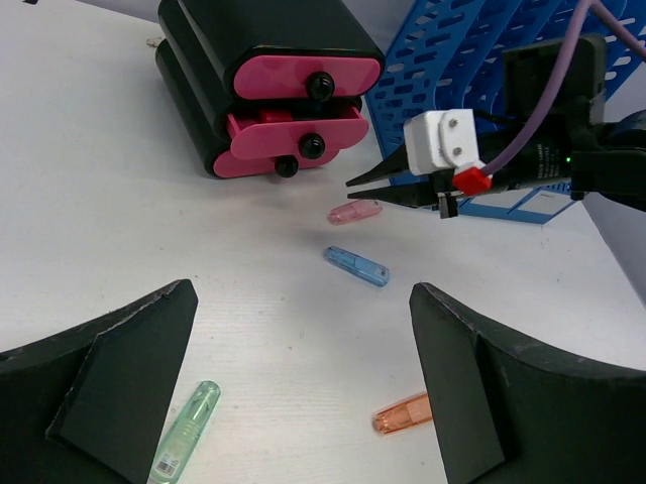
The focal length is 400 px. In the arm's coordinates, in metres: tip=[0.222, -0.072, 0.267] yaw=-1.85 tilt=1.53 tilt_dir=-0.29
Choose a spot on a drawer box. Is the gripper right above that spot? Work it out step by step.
Drawer box: pixel (267, 41)
Going straight down, the gripper lands at: (198, 425)
Error right in the picture ≈ -0.019 m (measured in the arm's xy plane; from this camera angle, the point appears right of the landing spot)
Error up in the picture ≈ 0.291 m
Picture right, in the arm's axes = (cos(yaw), sin(yaw)) = (cos(-1.85), sin(-1.85)) = (-0.276, -0.961)
Picture up, in the arm's axes = (-sin(yaw), cos(yaw)) = (0.961, -0.276)
Move = error right · picture right + error up · picture up = -0.019 · (-0.276, -0.961) + 0.291 · (0.961, -0.276) = (0.285, -0.062) m
New position = tip + move = (0.222, -0.072) + (0.285, -0.062) = (0.507, -0.134) m
Distance to move = √(0.285² + (-0.062)²) = 0.292 m
Lined up (within 0.02 m)? 0.292 ≥ 0.02, so no
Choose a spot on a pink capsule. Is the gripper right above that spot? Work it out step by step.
Pink capsule: pixel (355, 212)
Going straight down, the gripper lands at: (198, 425)
Error right in the picture ≈ 0.156 m
Error up in the picture ≈ 0.280 m
Picture right, in the arm's axes = (cos(yaw), sin(yaw)) = (cos(-1.85), sin(-1.85)) = (-0.276, -0.961)
Picture up, in the arm's axes = (-sin(yaw), cos(yaw)) = (0.961, -0.276)
Move = error right · picture right + error up · picture up = 0.156 · (-0.276, -0.961) + 0.280 · (0.961, -0.276) = (0.226, -0.227) m
New position = tip + move = (0.222, -0.072) + (0.226, -0.227) = (0.448, -0.299) m
Distance to move = √(0.226² + (-0.227)²) = 0.320 m
Lined up (within 0.02 m)? 0.320 ≥ 0.02, so no
